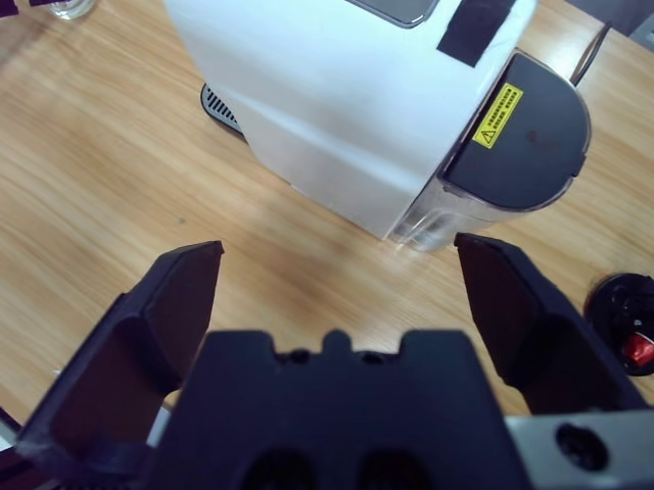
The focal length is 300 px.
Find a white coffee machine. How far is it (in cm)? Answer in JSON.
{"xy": [337, 92], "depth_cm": 16.7}
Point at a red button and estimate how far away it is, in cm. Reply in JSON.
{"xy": [640, 349], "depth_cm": 29.1}
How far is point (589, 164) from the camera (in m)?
0.360
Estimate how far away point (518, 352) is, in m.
0.084
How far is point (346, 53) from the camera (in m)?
0.150
